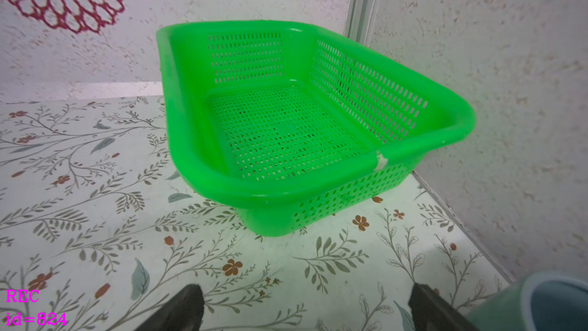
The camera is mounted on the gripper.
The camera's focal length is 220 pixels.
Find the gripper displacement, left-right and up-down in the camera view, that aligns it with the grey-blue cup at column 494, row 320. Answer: Right by 10.6 cm, then down by 3.7 cm.
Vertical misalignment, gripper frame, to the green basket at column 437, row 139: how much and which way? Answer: Up by 3.5 cm.
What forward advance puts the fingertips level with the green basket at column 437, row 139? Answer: Approx. 9.2 cm.
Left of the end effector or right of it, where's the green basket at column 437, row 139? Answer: Right.
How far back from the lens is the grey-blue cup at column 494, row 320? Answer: Approx. 12.2 cm.
